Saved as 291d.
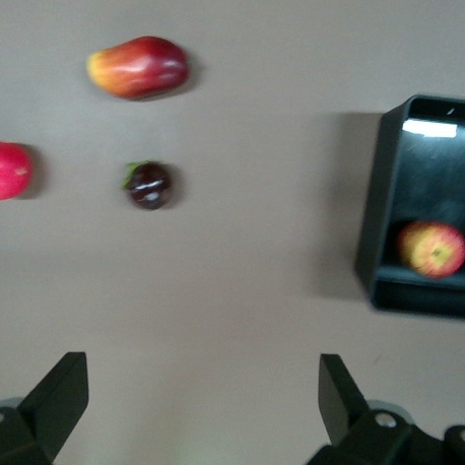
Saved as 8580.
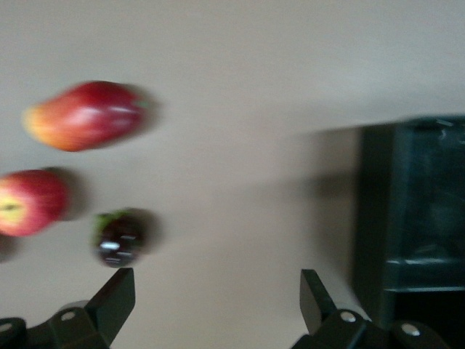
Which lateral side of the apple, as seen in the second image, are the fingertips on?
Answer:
Right.
